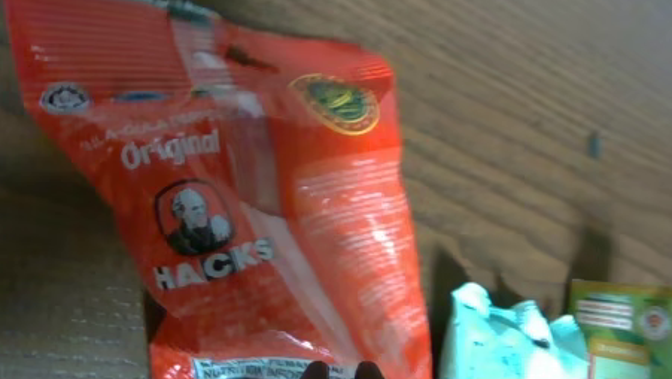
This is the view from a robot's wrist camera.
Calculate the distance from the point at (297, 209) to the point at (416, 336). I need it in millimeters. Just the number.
60
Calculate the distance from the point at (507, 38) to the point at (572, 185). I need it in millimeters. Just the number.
85
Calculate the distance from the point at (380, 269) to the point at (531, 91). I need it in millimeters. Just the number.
146
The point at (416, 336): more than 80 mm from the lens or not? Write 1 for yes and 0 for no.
1
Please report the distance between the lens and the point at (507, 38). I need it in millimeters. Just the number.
237
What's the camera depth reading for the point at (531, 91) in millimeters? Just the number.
243
